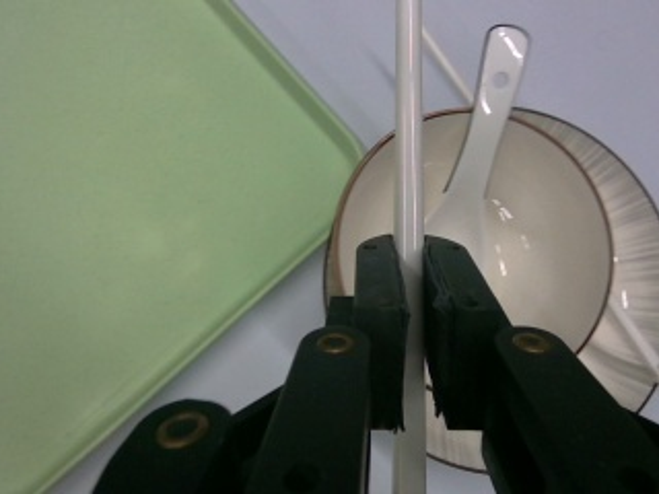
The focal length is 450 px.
Distance from camera to the plate at (x=643, y=256) minus distance to the white spoon at (x=474, y=155): what is it?

40 mm

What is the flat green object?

It looks like a green tray with a raised rim.

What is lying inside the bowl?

A white spoon

camera to the spot at pixel (x=235, y=118) distance pls

249 mm

From the plate at (x=643, y=256), how far is the bowl at (x=555, y=235)?

67 mm

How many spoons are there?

Just one

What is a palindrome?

A palindrome is a word or phrase that reads the same forwards and backwards.

Determine whether the bowl at (x=555, y=235) is positioned farther from the camera than the spot at pixel (x=206, y=250).

no

